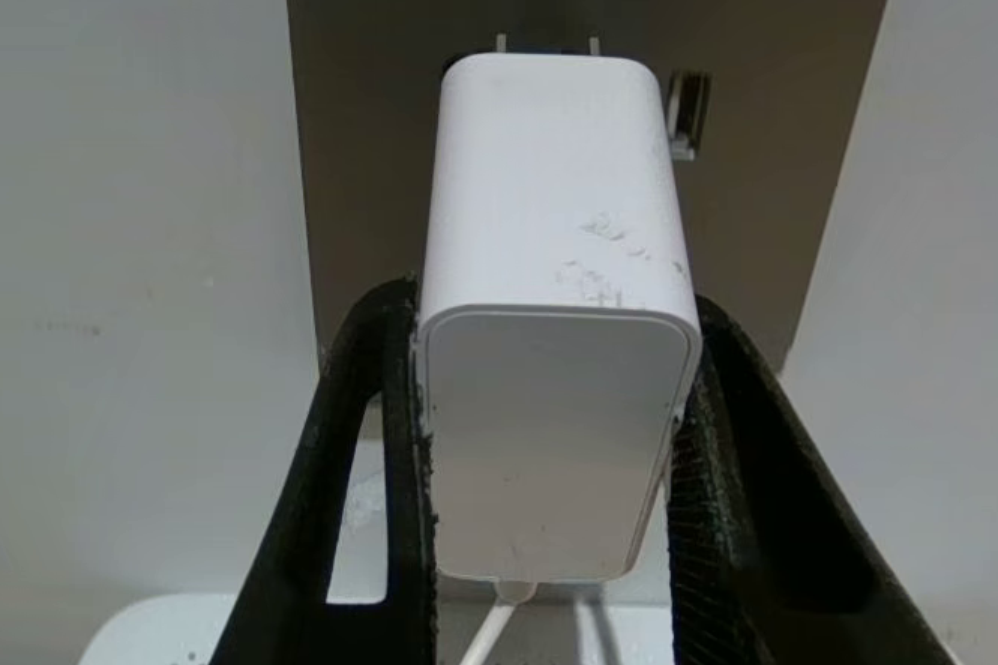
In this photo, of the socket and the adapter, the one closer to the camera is the adapter.
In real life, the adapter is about 70 mm long.
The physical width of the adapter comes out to 29 mm.
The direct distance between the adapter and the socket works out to 60 mm.
